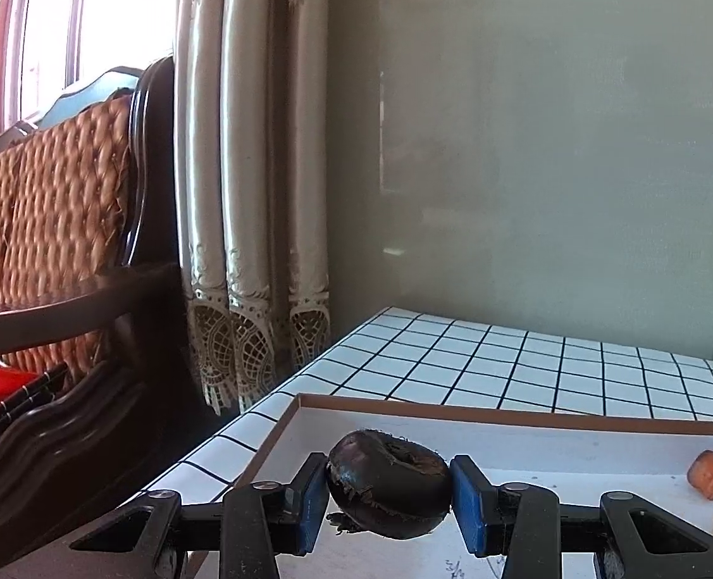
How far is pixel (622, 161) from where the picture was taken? Close to 0.496 meters.
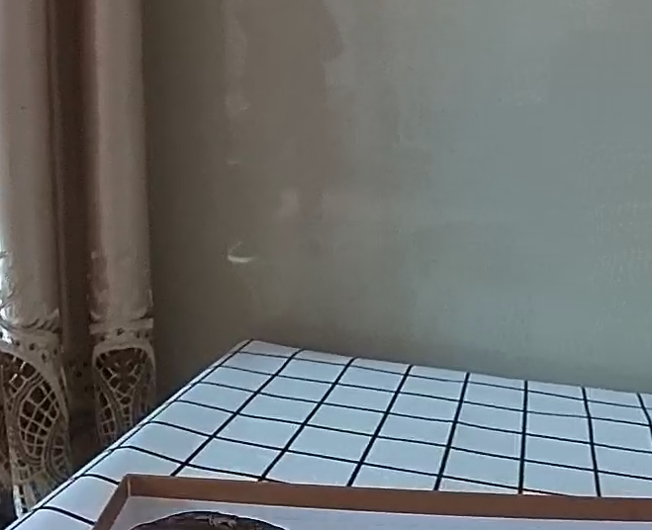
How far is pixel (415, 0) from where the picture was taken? Close to 0.585 meters.
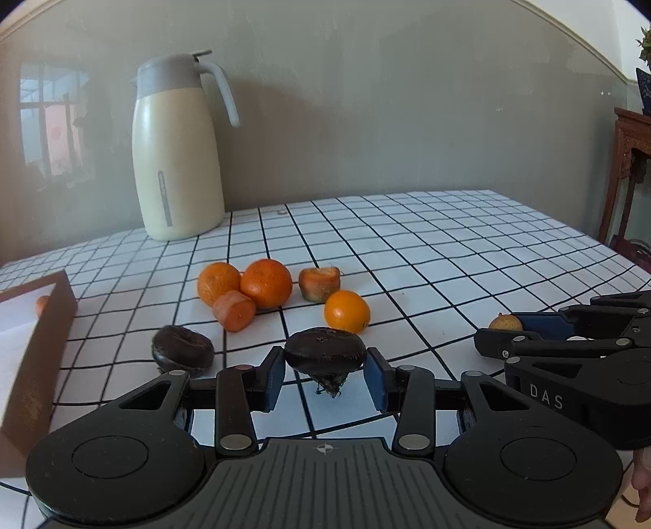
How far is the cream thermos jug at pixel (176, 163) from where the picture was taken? Close to 0.352 meters.
